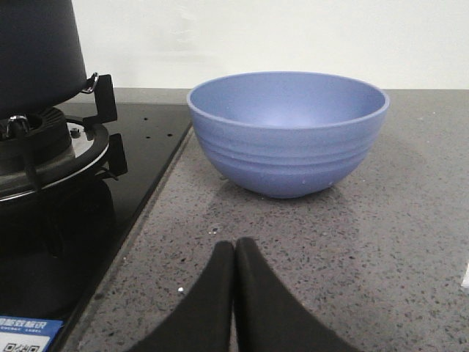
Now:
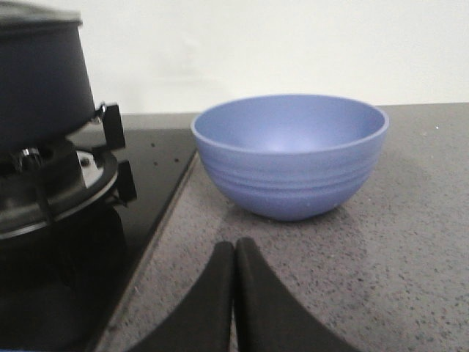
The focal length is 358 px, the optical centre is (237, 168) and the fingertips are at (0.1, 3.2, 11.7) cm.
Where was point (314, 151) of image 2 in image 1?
[312, 127]
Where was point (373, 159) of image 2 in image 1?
[371, 138]
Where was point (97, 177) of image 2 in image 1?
[87, 148]
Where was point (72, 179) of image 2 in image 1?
[61, 149]
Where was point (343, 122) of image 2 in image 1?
[342, 100]
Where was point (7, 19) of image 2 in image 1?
out of view
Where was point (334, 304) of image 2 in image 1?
[325, 280]
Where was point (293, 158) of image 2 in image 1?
[291, 133]
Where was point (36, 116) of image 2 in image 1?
[24, 83]
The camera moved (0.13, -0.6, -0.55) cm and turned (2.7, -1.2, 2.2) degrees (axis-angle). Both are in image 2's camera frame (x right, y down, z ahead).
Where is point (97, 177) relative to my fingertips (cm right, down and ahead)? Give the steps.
Same point in image 1: (87, 148)
Lens distortion: small
With the camera's turn undone = (87, 148) rotated by (-2.7, 1.2, -2.2) degrees = (96, 171)
Parallax in y = 171 - 177 = -6 px, too small to triangulate
Estimated depth: about 34.9 cm
Right of the camera = (x - centre x) * depth / focal length = (97 - 237) * 34.9 / 358 = -13.6 cm
Down from the camera = (y - centre y) * depth / focal length = (177 - 168) * 34.9 / 358 = 0.9 cm
Offset = (right, down, depth) - fingertips = (-13.6, 0.9, 34.9) - (0.1, 3.2, 11.7) = (-13.7, -2.3, 23.2) cm
Between the fingers? no
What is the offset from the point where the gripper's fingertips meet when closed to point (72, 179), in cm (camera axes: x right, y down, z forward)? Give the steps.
Same point in image 1: (61, 149)
Lens distortion: small
With the camera's turn undone = (61, 149) rotated by (-2.7, 1.2, -2.2) degrees = (70, 173)
Parallax in y = 173 - 179 = -6 px, too small to triangulate
Estimated depth: about 33.7 cm
Right of the camera: about -15.3 cm
Down from the camera: about 1.0 cm
Offset = (right, down, depth) - fingertips = (-15.3, 1.0, 33.7) - (0.1, 3.2, 11.7) = (-15.4, -2.2, 22.0) cm
Between the fingers? no
